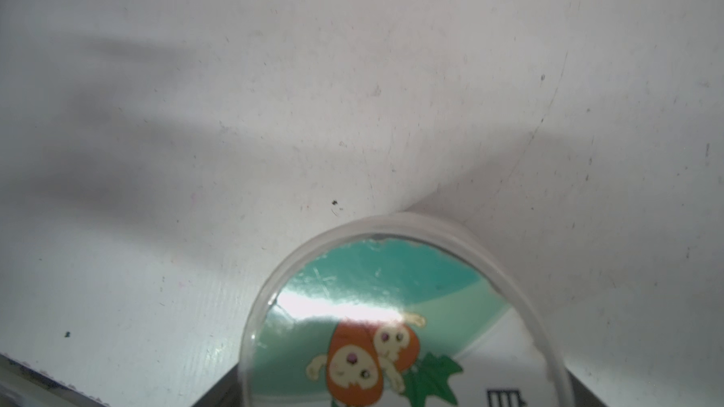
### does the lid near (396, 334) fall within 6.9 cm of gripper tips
yes

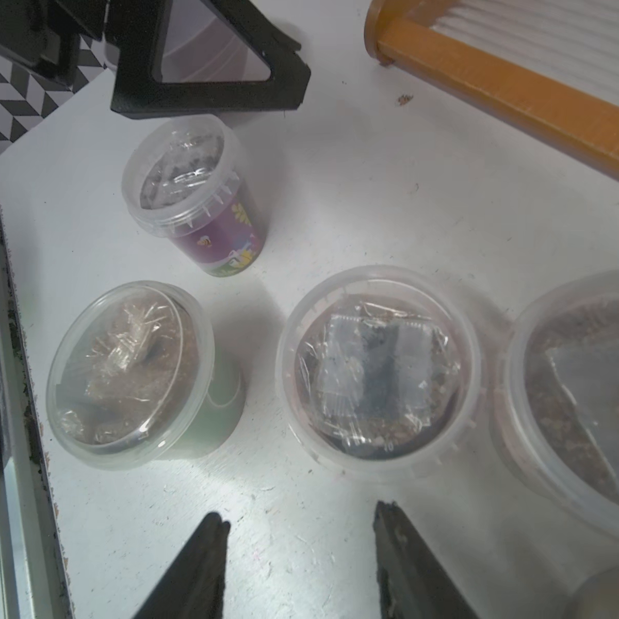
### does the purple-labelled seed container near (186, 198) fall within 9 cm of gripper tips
no

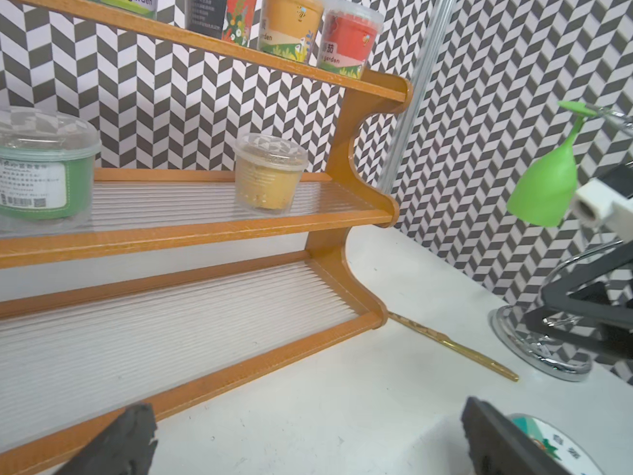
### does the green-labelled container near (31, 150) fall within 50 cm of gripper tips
yes

